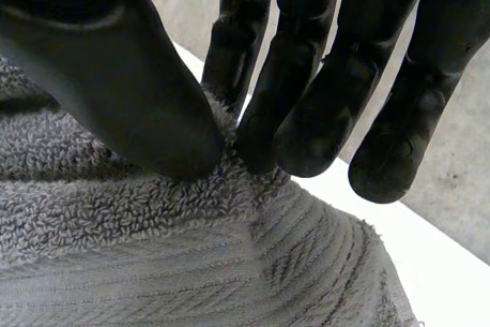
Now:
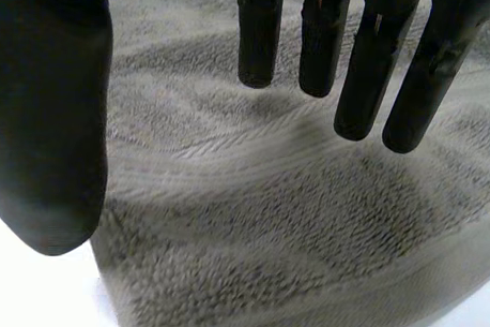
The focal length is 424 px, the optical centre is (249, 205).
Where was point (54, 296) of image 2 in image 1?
out of view
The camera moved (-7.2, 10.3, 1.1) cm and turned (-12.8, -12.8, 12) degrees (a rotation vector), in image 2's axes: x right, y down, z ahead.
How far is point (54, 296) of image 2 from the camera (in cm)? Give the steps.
In image 1: out of view, so can't triangulate
Depth ≈ 15.7 cm
